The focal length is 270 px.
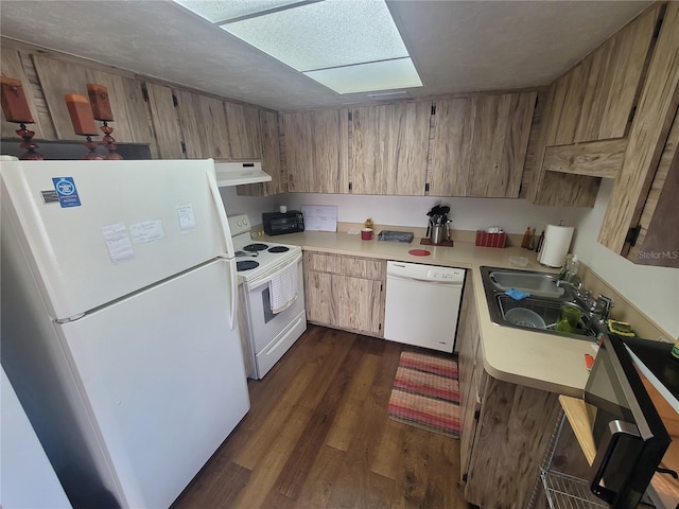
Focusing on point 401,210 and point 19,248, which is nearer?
point 19,248

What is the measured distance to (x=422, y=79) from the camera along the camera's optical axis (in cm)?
162

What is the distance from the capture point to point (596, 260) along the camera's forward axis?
61.3 inches

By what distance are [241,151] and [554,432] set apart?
2483 millimetres

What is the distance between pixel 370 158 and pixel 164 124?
1509 mm

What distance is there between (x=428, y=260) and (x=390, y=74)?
128 cm

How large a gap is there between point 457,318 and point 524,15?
185cm

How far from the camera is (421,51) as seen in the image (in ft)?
3.93

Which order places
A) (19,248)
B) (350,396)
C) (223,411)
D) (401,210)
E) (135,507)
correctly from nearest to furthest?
(19,248), (135,507), (223,411), (350,396), (401,210)

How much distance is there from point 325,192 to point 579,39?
189 cm

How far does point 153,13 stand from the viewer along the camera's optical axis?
86cm

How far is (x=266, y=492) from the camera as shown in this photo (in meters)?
1.42

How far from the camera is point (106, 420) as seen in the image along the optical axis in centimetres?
100

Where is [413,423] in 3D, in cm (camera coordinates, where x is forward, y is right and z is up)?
(179, 49, -112)

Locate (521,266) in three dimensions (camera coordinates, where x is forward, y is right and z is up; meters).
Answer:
(1.92, 1.29, -0.09)

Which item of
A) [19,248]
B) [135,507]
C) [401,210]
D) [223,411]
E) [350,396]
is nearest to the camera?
[19,248]

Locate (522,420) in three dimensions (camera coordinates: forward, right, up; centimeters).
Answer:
(109, 74, -67)

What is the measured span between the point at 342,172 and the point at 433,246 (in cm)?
107

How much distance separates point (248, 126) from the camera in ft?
7.25

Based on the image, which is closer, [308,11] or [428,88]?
[308,11]

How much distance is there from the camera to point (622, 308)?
126 cm

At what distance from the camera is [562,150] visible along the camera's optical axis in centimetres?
143
